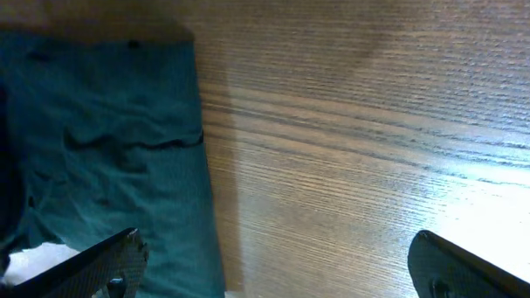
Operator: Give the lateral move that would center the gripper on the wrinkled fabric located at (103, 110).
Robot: Estimate: 11.7 centimeters left.
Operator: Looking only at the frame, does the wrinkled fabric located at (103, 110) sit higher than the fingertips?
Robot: Yes.
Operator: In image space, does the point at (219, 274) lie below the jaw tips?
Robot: Yes.
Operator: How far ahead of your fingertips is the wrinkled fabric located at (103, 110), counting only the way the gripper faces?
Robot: It's 10.8 centimeters.
